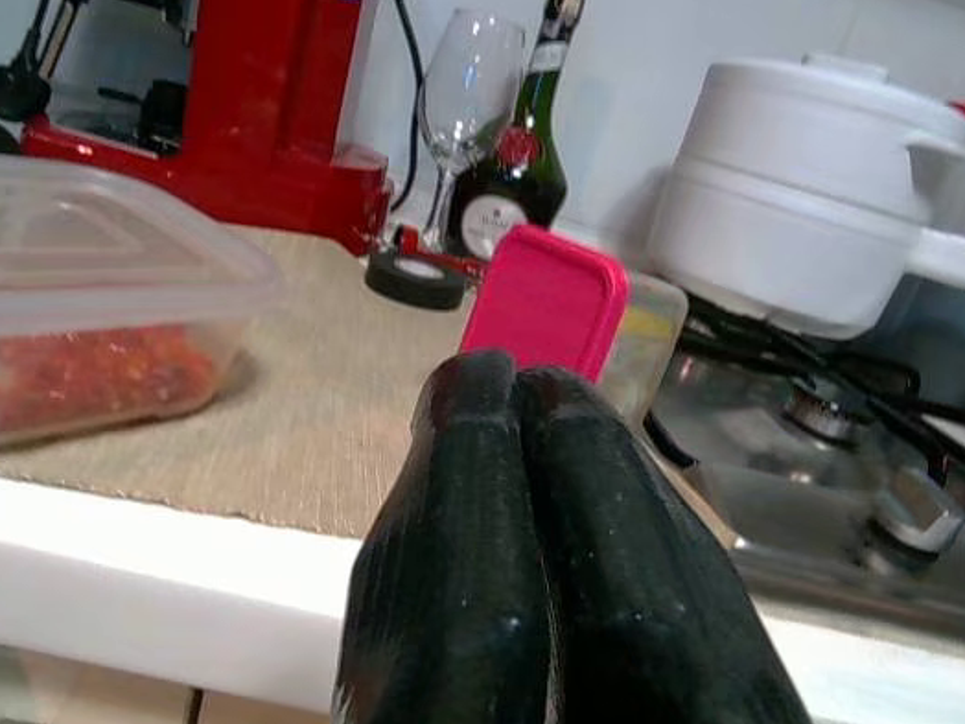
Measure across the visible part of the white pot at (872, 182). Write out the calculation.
True span ≈ 17.1 cm
Edge pixels: (822, 334), (903, 89)
Apparent span = √((903 − 822)² + (334 − 89)²) = 258 px
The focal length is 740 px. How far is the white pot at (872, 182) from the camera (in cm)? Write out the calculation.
Distance from the camera = focal length × true span ÷ apparent span = 740 × 17.1 ÷ 258 = 49.0 cm
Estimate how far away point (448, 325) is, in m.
0.476
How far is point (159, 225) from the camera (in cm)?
29.9
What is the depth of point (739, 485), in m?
0.315
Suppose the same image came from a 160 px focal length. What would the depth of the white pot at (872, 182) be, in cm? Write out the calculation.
Distance from the camera = focal length × true span ÷ apparent span = 160 × 17.1 ÷ 258 = 10.6 cm
